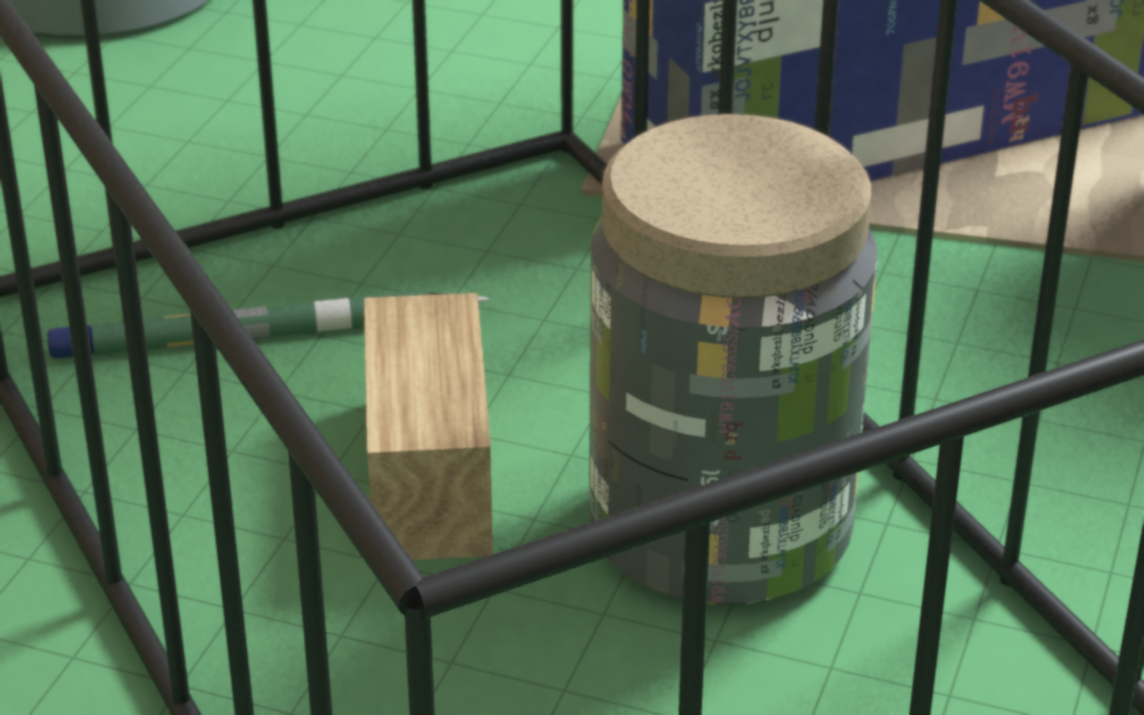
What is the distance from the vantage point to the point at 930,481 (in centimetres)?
65.4

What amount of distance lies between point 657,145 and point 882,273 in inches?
6.96

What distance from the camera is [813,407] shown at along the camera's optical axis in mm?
585

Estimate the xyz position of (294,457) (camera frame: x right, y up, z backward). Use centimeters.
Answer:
(-4.9, -1.7, -41.9)

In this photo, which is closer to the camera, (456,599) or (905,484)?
(456,599)

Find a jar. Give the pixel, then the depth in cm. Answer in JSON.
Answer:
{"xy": [729, 340], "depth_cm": 56.7}

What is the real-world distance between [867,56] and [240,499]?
25.1 centimetres

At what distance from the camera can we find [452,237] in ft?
2.522

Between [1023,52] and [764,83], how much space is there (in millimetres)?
98

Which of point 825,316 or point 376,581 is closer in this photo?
point 825,316

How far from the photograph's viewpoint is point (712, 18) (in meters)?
0.729

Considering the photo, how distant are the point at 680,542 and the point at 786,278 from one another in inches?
3.23

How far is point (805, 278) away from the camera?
56.5cm

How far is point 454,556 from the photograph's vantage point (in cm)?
63.8

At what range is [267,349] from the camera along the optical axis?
718 mm

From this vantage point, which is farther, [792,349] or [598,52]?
[598,52]

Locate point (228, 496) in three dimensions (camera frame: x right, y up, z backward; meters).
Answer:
(-0.070, -0.028, -0.489)

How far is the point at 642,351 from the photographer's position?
0.579 m
